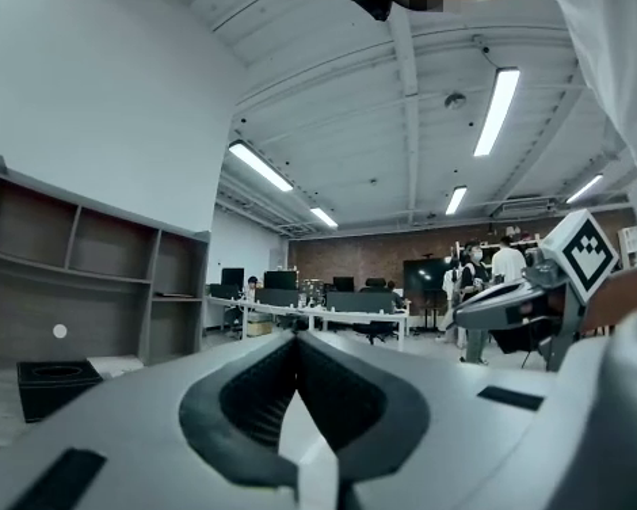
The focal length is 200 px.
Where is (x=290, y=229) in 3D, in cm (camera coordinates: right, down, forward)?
(-77.2, -69.7, 561.6)

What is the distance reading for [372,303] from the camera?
2584 mm

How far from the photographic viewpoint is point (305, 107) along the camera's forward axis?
189.4 cm

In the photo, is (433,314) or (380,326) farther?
(433,314)

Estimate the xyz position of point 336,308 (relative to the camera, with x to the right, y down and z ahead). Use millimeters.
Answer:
(251, 722, 2745)

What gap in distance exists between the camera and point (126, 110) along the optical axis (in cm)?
52.1

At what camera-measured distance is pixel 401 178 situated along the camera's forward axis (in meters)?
3.423

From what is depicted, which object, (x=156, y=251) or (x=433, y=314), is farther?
(x=433, y=314)

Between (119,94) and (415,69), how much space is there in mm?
2019

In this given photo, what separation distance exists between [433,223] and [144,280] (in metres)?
5.784

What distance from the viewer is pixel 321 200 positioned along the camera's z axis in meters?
4.361

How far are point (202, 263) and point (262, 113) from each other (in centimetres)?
196.7

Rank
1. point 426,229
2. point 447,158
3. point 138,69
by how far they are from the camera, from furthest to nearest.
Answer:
point 426,229 → point 447,158 → point 138,69

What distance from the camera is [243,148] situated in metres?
1.875

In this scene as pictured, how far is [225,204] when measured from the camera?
4.090 meters

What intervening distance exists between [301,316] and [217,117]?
3.110 m

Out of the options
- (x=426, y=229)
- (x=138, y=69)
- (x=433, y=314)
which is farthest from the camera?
(x=426, y=229)

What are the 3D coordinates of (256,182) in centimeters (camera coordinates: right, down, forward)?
(-112.6, -133.3, 347.1)

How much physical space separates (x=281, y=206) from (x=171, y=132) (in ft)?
12.659

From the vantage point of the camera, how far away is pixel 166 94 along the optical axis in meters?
0.686

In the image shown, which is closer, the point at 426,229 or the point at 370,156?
the point at 370,156

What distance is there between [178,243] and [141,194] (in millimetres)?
289

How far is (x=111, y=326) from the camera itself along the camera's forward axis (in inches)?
21.46
